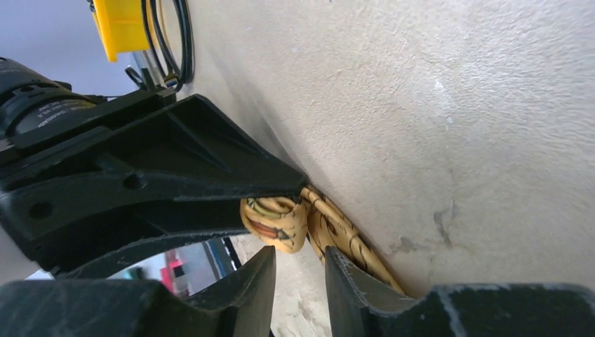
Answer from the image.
The yellow bin @ (125, 14) is how far from the camera in cm? Number only. Answer: 40.2
How far is the yellow bin @ (125, 14) laterally from where the fingertips are in cm? Number only. Use signs: + is left. Answer: 23.0
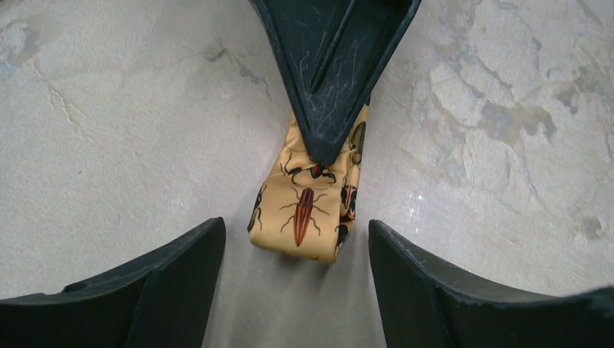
The tan-gold beetle-print necktie @ (301, 221) is how far from the camera in cm? Number only. Answer: 12.4
How far is the tan-gold beetle-print necktie @ (301, 221) laterally from where the fingertips are in cm? Number only. Use signs: + is left. Answer: -0.4
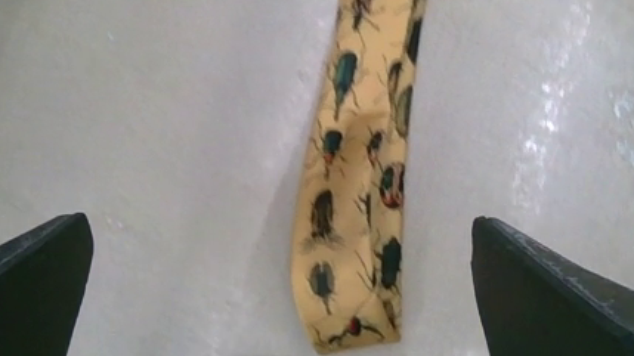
The tan-gold beetle-print necktie @ (346, 226) is how far from the camera in cm? Number only. Answer: 25.8
How far is the tan-gold beetle-print necktie @ (346, 226) laterally from where the fingertips are in cm? Number only. Count left as positive. Answer: -2.2
